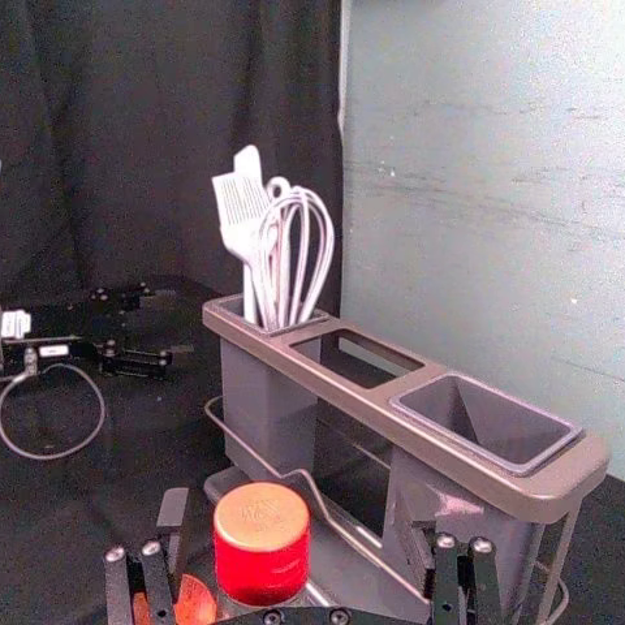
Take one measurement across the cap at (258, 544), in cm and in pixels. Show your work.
True span ≈ 2.8 cm
Edge pixels: (214, 544), (309, 544)
Apparent span = 309 − 214 = 95 px
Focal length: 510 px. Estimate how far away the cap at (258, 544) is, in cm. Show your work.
Distance from the camera = focal length × true span / apparent span = 510 × 2.8 / 95 = 15.0 cm
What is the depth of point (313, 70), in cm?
88.0
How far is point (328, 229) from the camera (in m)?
0.302
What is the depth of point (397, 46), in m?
0.813
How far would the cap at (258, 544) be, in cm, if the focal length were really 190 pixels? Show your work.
Distance from the camera = focal length × true span / apparent span = 190 × 2.8 / 95 = 5.6 cm
